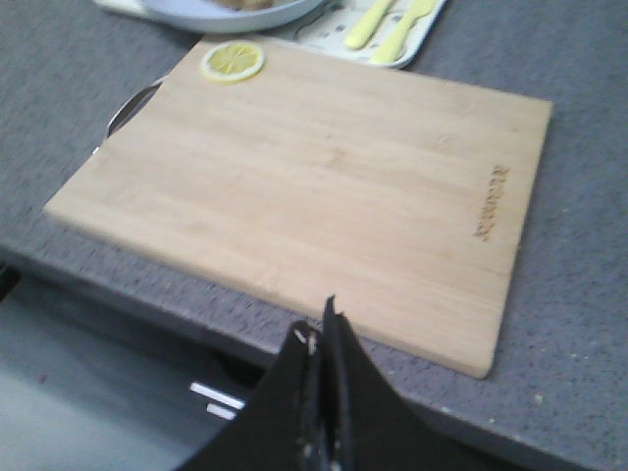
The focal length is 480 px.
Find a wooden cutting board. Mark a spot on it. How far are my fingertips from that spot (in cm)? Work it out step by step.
Where the fingertips would meet: pixel (323, 356), depth ~ 11.7 cm
Wooden cutting board: pixel (299, 183), depth ~ 36.2 cm
Ahead = object depth - fingertip depth = 36.2 - 11.7 = 24.5 cm
Right of the fingertips ~ -1.1 cm
Down from the fingertips ~ -6.2 cm
Straight-line distance = sqrt(ahead**2 + right**2 + down**2) = sqrt(24.5**2 + (-1.1)**2 + (-6.2)**2) = 25.3 cm
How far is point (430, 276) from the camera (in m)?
0.309
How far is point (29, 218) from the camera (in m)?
0.378
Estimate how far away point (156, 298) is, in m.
0.330
